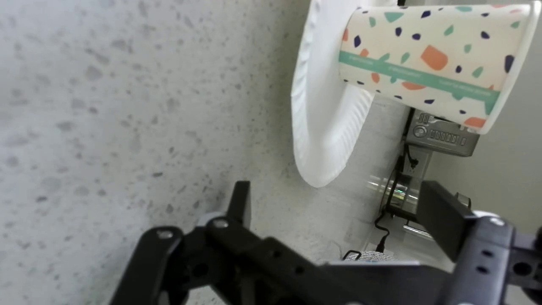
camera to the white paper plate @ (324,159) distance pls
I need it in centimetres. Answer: 26.4 centimeters
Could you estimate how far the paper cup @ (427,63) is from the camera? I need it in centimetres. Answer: 20.3 centimeters
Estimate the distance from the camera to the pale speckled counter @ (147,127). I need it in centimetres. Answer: 10.0 centimeters
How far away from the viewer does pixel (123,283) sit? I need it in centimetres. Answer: 8.4 centimeters
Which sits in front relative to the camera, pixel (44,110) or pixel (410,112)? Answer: Pixel (44,110)
